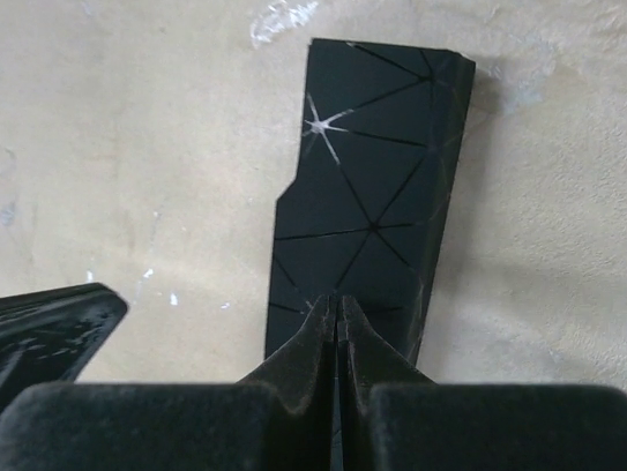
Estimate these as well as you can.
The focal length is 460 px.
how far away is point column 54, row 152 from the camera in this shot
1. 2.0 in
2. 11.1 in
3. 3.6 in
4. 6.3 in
2. 11.1 in
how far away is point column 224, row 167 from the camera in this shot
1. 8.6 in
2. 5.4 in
1. 8.6 in
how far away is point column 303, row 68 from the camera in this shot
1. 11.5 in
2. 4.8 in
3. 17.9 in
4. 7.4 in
4. 7.4 in
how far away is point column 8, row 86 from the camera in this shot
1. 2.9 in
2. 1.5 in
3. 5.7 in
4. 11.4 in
4. 11.4 in
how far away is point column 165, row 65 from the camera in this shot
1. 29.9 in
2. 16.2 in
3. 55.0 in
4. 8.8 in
4. 8.8 in
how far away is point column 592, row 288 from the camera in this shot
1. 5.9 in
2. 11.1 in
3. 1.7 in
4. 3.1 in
1. 5.9 in
